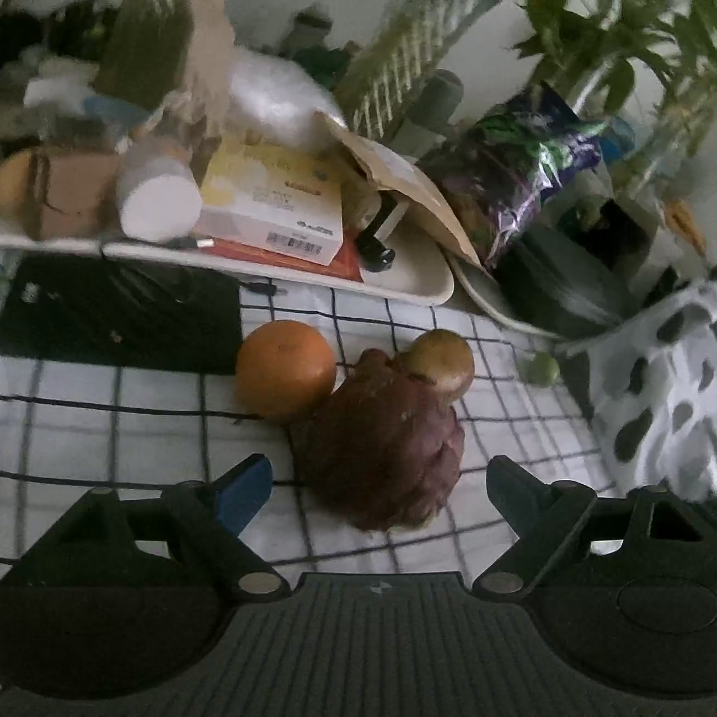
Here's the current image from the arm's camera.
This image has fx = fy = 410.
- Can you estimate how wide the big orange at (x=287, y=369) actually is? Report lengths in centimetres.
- Looks like 4.9 centimetres.
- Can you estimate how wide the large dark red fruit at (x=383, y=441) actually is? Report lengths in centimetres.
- Looks like 7.0 centimetres.
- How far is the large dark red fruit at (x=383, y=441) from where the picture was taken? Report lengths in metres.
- The depth is 0.162 metres.
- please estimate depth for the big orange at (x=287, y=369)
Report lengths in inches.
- About 7.3 inches.
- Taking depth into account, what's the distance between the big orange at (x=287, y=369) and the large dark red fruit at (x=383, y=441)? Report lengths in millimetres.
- I'd say 57 millimetres.
